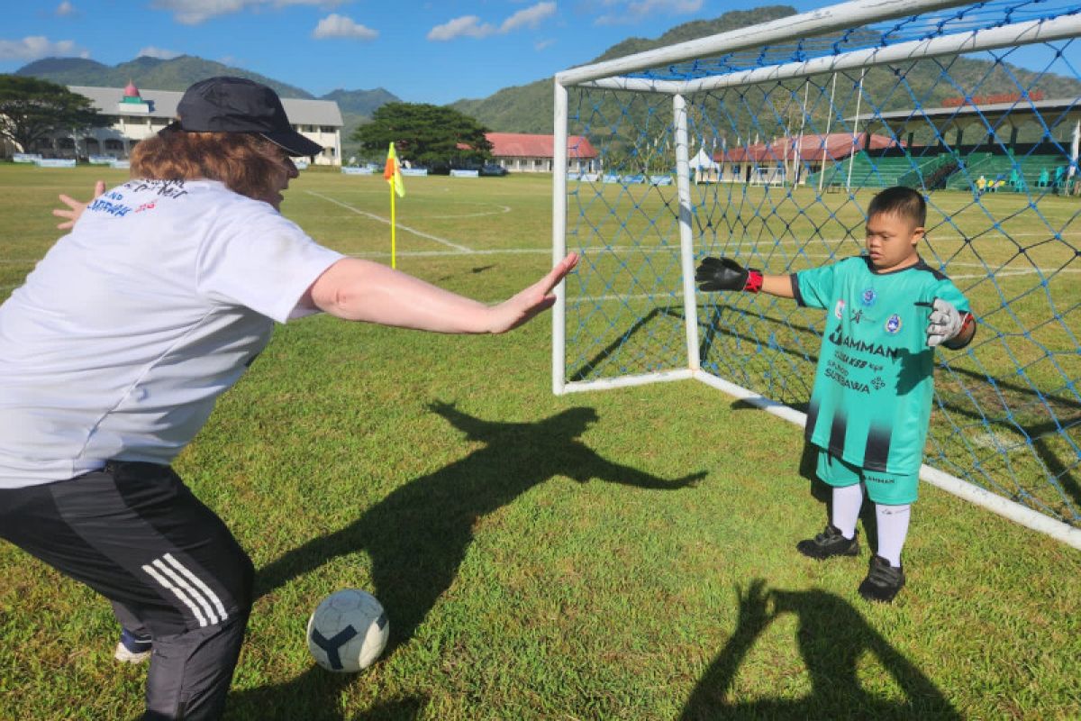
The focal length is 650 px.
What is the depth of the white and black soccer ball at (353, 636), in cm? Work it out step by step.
Endpoints: (347, 589), (347, 673)
Physical size ≈ 29.8 cm
Apparent size = 673 − 589 = 84 px
Distance from the camera = focal length × physical size / apparent size = 650 × 29.8 / 84 = 230.6 cm
